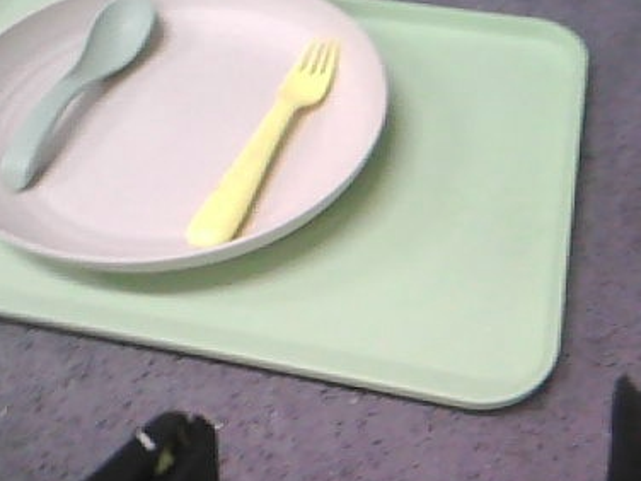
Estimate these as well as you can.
Figure out whether the spot at x=607, y=312 or the spot at x=99, y=212 is nearer the camera.
A) the spot at x=607, y=312
B) the spot at x=99, y=212
-> A
Figure out whether the spot at x=205, y=11 or the spot at x=227, y=336 is nearer the camera.
A) the spot at x=227, y=336
B) the spot at x=205, y=11
-> A
Figure out whether the spot at x=464, y=191 or the spot at x=551, y=55 is nearer the camera.
A) the spot at x=464, y=191
B) the spot at x=551, y=55
-> A
